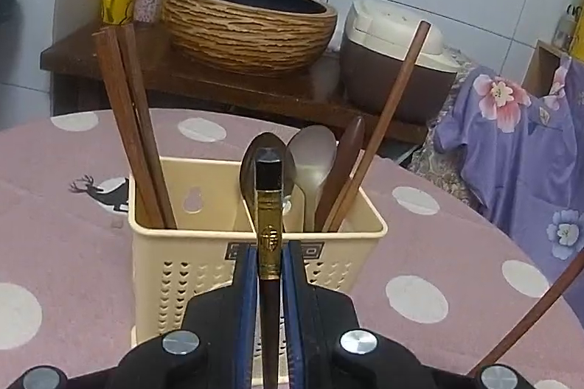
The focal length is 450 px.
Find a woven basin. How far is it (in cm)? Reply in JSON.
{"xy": [237, 26], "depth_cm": 81.6}
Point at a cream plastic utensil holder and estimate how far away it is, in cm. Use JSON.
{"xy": [176, 265], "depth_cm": 22.1}
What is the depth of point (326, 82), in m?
0.946
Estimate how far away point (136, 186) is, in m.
0.241
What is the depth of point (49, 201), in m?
0.428
